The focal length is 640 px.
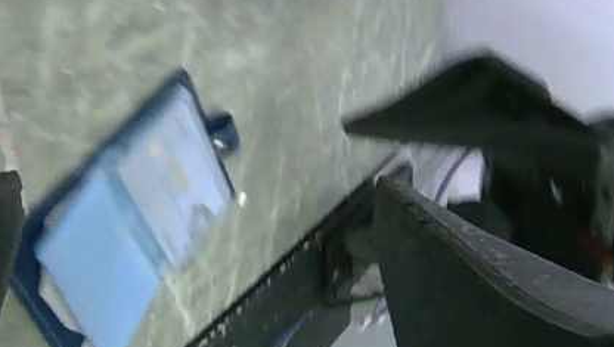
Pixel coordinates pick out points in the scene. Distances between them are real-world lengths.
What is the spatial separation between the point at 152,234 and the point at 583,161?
22.3 centimetres

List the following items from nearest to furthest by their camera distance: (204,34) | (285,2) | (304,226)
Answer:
(204,34)
(285,2)
(304,226)

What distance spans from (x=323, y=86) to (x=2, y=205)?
1.395 ft

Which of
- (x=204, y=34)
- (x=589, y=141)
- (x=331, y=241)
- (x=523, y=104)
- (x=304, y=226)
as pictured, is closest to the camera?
(x=589, y=141)

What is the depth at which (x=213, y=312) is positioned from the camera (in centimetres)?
45.2

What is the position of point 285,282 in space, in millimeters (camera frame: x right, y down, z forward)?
(-19, 88, 534)

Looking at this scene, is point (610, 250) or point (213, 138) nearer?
point (610, 250)

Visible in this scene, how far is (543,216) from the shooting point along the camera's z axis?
1.130ft

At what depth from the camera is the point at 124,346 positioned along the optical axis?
353 millimetres

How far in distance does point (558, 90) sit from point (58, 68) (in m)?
0.639

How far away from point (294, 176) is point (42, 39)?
0.270 m

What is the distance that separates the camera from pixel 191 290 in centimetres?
42.5

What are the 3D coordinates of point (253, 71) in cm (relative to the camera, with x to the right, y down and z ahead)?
(-3.9, -7.2, 44.6)

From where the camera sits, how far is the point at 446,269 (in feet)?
0.350

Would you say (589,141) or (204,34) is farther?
(204,34)

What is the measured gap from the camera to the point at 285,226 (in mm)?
522

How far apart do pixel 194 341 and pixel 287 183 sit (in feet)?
0.470

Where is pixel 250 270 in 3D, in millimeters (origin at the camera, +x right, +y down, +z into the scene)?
(-44, 72, 485)

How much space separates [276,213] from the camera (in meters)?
0.506

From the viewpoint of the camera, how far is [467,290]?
0.321 ft

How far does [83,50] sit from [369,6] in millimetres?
343

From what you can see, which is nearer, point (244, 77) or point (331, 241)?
point (244, 77)

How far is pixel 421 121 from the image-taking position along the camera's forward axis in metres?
0.319
